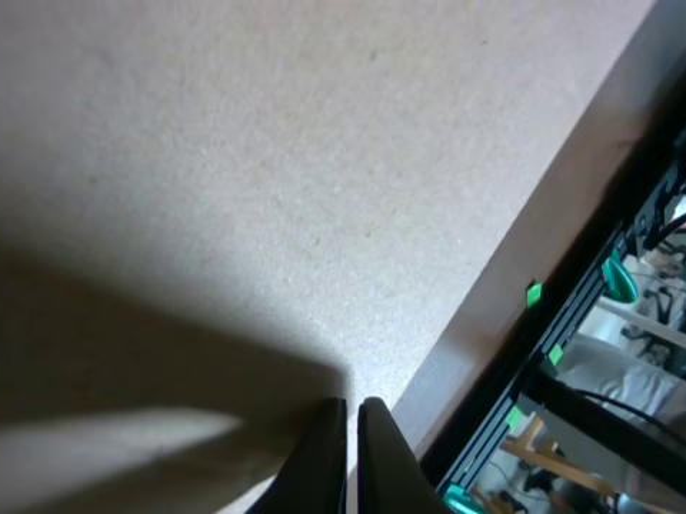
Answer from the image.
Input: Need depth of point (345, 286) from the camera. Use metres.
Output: 0.091 m
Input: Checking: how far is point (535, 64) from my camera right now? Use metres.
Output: 0.104 m
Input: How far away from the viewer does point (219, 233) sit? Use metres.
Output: 0.070 m
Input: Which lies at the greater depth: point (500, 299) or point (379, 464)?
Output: point (500, 299)
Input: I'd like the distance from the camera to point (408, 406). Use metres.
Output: 0.313 m
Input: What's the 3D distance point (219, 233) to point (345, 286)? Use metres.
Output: 0.030 m
